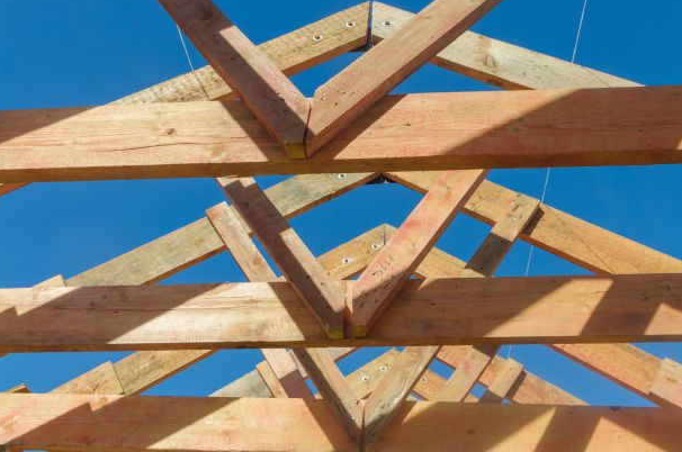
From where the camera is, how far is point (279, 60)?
3.61 meters

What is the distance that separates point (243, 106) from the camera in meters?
1.91

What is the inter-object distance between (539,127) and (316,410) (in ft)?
5.84

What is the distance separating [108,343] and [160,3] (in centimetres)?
128

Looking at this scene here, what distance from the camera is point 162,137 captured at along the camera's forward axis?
6.16ft

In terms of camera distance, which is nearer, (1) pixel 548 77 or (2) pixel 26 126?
(2) pixel 26 126

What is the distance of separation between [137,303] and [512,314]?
1.48 m

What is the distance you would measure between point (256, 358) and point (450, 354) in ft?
12.7

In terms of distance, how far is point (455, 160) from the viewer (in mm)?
1763

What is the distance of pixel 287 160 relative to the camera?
1821 millimetres

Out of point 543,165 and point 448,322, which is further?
point 448,322

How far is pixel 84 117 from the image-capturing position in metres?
1.97

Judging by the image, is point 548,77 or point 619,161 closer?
point 619,161

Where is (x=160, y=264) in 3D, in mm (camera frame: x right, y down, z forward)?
(-1219, 262, 4430)

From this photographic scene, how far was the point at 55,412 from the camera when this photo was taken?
3.06m

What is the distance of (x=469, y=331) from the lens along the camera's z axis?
7.83 feet

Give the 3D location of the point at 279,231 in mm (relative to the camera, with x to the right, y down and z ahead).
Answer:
(-260, 21, 2760)

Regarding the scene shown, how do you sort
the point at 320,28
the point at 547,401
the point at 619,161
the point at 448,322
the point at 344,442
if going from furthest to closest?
1. the point at 547,401
2. the point at 320,28
3. the point at 344,442
4. the point at 448,322
5. the point at 619,161

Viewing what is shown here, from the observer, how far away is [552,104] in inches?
70.6

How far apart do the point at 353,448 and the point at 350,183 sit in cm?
231

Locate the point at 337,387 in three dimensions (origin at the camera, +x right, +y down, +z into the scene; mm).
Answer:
(-17, 741, 2973)

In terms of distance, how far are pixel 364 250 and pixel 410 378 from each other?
108 inches

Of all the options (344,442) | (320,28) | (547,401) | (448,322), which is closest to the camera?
(448,322)
